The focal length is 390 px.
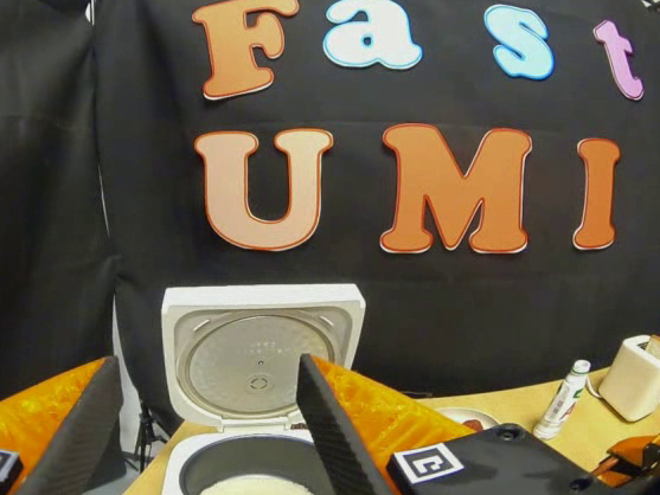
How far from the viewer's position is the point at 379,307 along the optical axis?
85.1cm

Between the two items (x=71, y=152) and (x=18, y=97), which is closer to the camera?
(x=18, y=97)

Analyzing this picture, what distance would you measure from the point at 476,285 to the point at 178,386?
65.4 cm

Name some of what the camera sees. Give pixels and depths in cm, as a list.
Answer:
- white rice cooker [256, 488]: 45.7 cm

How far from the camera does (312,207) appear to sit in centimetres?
82.8

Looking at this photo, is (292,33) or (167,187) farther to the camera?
(167,187)

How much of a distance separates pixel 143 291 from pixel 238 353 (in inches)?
24.63

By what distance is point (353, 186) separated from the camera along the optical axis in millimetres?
804

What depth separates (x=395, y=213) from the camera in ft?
2.65

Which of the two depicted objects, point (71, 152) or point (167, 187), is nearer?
point (71, 152)

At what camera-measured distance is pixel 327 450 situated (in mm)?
113

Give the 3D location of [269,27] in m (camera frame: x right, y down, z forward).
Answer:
(-0.104, -0.570, 0.733)

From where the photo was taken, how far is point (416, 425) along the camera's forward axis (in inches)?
4.20

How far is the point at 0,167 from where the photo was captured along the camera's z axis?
0.48 metres

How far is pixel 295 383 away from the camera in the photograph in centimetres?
47.6

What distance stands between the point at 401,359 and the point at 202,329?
59.9cm

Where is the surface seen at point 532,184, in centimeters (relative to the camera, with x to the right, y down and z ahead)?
(46.5, -13.6, 75.5)

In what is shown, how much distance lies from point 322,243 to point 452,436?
29.39 inches
